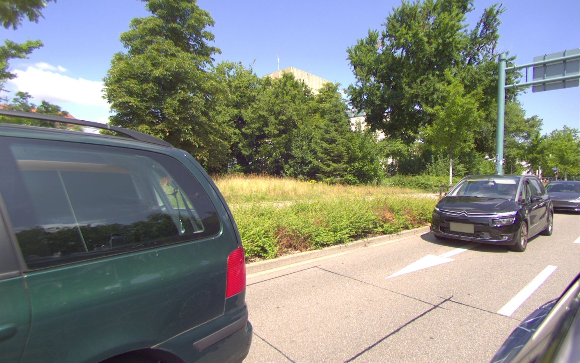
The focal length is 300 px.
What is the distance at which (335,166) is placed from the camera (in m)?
22.5

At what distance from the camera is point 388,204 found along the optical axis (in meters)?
8.14

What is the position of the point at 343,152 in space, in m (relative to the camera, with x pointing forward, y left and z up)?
(22.73, -4.31, 1.87)

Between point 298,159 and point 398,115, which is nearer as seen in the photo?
point 298,159

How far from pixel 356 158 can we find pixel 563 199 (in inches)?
476

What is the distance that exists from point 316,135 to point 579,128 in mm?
71492

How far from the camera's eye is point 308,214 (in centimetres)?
643

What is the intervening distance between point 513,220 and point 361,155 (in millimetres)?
16290

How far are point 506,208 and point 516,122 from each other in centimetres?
4721

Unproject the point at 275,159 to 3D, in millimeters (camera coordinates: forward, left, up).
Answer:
(28519, 1017, 1672)

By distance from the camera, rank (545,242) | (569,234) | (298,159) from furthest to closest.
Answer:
(298,159) > (569,234) > (545,242)

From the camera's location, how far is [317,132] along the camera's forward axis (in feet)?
90.7

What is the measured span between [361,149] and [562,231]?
15283 millimetres

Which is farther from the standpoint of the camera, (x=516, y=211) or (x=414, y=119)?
(x=414, y=119)

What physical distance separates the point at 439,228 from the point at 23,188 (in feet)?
23.9

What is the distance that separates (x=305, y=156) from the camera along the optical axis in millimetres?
25893

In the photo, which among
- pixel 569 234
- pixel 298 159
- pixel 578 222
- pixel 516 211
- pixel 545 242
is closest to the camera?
pixel 516 211

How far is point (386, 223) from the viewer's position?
7.74 meters

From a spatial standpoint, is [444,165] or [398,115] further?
[398,115]

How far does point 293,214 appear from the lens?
593 centimetres

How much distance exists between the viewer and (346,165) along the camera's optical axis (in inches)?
906

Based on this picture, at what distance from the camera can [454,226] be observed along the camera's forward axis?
6.69 m

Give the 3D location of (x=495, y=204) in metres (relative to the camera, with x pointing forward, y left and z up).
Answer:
(6.39, -4.47, -0.55)
